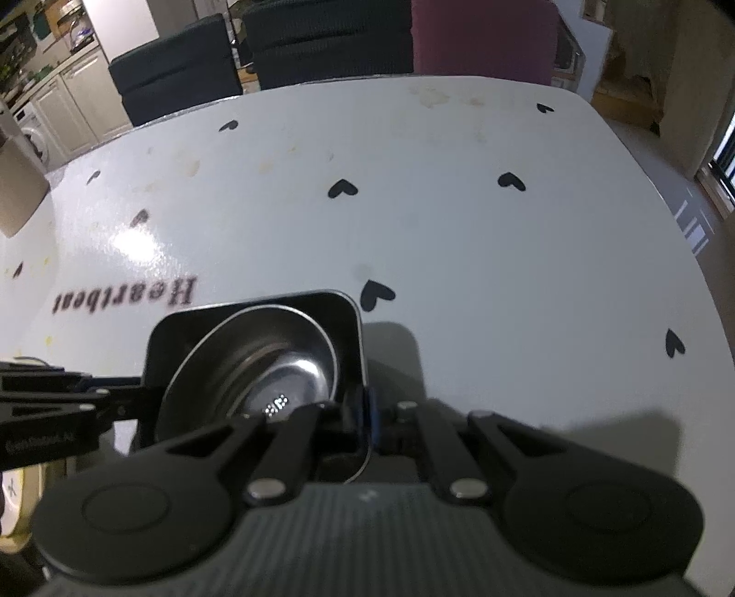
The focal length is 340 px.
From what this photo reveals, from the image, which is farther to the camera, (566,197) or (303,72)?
(303,72)

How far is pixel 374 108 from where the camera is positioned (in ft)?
1.165

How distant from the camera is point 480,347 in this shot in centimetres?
21.4

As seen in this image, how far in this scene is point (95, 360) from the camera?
228 mm

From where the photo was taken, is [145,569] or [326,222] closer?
[145,569]

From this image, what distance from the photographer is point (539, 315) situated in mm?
222

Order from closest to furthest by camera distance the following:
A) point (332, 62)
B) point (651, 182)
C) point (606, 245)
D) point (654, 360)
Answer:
point (654, 360) → point (606, 245) → point (651, 182) → point (332, 62)

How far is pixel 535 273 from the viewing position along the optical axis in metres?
0.238

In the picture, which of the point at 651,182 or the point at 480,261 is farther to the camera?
the point at 651,182

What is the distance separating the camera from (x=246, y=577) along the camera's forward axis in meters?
0.035

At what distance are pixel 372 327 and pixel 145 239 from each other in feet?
0.819

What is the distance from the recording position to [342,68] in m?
0.662

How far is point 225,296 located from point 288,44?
0.702 metres

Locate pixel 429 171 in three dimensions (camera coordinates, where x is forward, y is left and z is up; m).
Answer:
(0.295, -0.055, 0.133)

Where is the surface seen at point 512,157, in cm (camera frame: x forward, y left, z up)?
(30.2, -14.6, 16.1)

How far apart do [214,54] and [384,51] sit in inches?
16.15

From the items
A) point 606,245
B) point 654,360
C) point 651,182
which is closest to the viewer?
point 654,360

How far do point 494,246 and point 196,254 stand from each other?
0.247m

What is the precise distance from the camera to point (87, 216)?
324mm

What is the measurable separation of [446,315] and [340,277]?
0.080 metres

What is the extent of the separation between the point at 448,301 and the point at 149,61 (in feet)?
3.081

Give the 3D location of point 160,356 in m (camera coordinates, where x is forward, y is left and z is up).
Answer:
(0.167, 0.119, -0.024)

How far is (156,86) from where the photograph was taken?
2.038 ft
